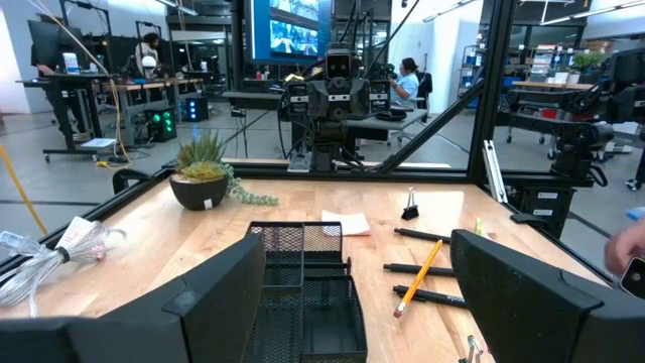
**left/right distance from the fingertips to the pencil at column 408, row 296**
Roughly 8.1 cm right.

**left/right distance from the fingertips to the organizer at column 307, row 329**
Roughly 2.8 cm left.

**Report the distance the organizer at column 307, row 329 lies ahead of the fingertips along the gripper's heading.**
About 15.7 cm.

**Would a 30 cm advance of the TCP along its approach vector fall short of the pencil at column 408, row 296?**
no

**In the wrist cam view, is the organizer at column 307, row 329 up or down from where the gripper points, and by how much?**
Approximately 18.8 cm down.

